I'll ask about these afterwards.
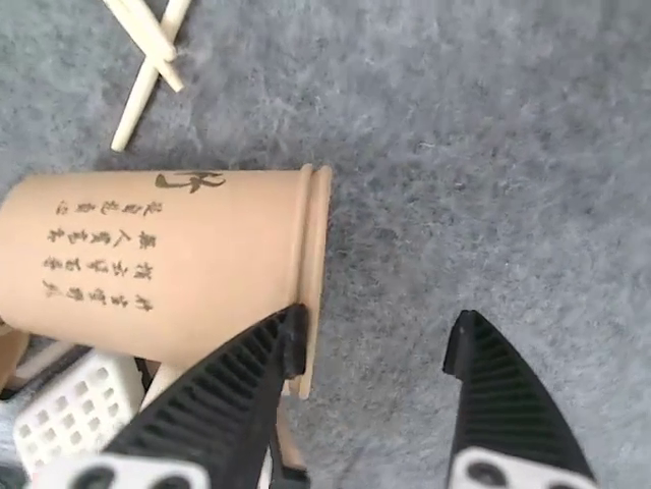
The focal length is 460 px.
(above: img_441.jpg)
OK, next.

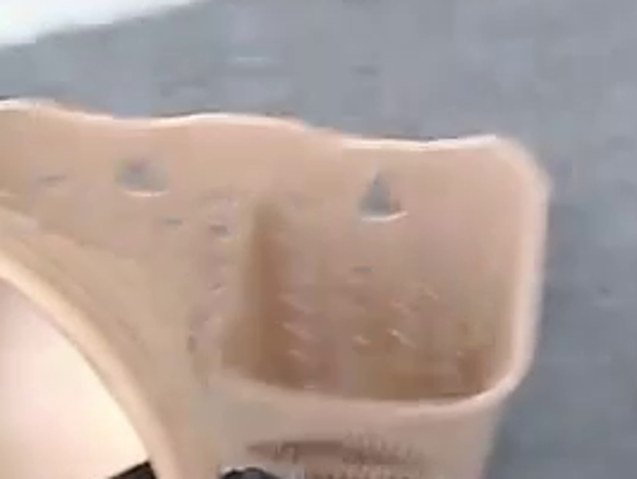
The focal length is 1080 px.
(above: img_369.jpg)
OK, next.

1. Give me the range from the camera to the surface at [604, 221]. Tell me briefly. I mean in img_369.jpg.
0.440 metres or so.
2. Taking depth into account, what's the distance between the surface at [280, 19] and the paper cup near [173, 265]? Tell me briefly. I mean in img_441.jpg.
Looks like 0.090 metres.
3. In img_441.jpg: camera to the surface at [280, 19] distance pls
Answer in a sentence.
It's 0.157 metres away.
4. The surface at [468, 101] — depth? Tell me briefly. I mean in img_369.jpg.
Around 0.480 metres.
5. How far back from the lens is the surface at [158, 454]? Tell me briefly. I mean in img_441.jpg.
Approximately 0.079 metres.
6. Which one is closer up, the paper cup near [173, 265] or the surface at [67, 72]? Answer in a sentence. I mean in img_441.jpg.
The paper cup near [173, 265] is closer.
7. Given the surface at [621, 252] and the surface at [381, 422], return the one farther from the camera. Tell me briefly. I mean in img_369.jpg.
Probably the surface at [621, 252].
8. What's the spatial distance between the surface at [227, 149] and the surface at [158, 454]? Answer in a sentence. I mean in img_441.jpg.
That's roughly 0.116 metres.
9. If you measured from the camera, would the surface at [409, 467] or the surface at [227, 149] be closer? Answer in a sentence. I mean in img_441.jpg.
Pretty sure it's the surface at [227, 149].
